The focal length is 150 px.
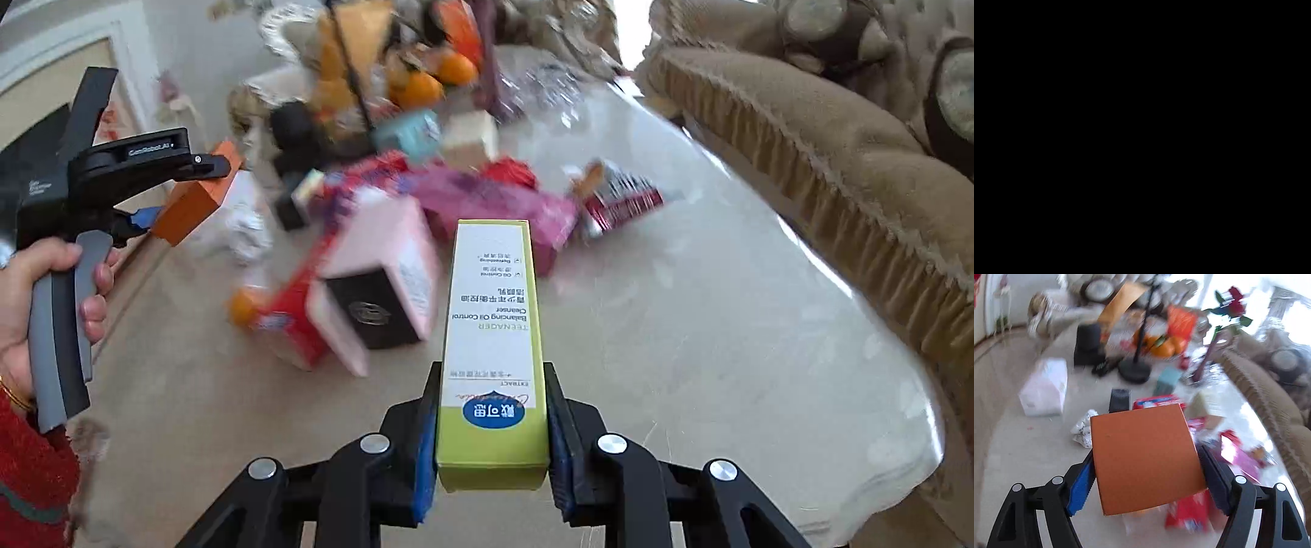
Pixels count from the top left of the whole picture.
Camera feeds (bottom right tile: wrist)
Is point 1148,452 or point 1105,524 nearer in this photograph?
point 1148,452

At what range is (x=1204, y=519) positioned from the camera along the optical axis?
0.541 ft

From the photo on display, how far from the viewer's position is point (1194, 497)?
189mm

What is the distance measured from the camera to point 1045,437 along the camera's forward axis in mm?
246

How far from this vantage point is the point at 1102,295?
1215 millimetres

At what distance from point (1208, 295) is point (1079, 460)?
302.5 centimetres

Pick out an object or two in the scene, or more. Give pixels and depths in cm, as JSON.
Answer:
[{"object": "orange box", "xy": [1143, 459], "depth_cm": 9.4}]

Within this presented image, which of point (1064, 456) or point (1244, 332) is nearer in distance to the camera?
point (1064, 456)

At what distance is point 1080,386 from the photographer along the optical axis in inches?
14.58

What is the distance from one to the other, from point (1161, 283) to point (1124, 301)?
4.630ft

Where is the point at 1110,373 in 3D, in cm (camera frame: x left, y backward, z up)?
(9.5, -43.9, 11.0)

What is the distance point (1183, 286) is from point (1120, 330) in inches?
57.97

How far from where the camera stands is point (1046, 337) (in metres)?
1.082

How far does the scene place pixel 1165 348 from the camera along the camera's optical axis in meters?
0.468

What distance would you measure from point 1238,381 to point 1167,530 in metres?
1.092

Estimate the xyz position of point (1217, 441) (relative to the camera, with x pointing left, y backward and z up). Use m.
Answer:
(-0.157, -0.290, -0.064)

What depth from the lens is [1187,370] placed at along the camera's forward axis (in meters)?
0.554

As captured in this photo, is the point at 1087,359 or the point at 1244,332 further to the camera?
the point at 1244,332
